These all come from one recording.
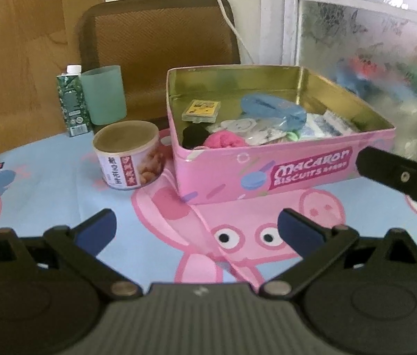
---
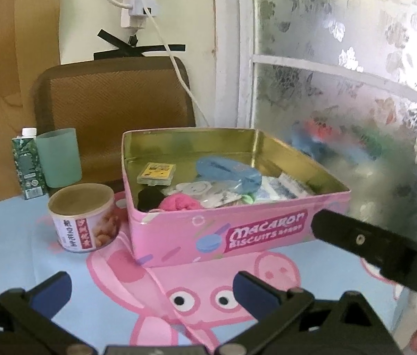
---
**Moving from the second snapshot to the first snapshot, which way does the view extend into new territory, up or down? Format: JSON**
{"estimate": "down"}

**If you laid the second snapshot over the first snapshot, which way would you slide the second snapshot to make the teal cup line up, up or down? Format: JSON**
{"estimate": "up"}

